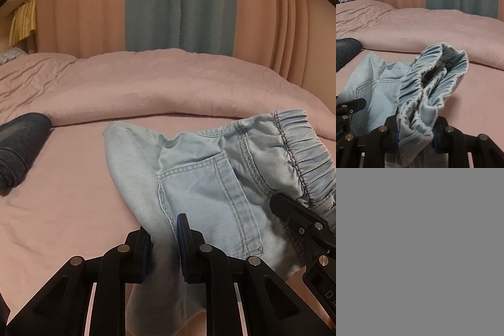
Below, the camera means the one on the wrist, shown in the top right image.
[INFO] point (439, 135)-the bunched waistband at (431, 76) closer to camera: Point (439, 135)
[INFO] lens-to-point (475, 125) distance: 179mm
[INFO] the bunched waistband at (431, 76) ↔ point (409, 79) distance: 26mm
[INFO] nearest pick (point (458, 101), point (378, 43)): Point (458, 101)
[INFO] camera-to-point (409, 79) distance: 108mm
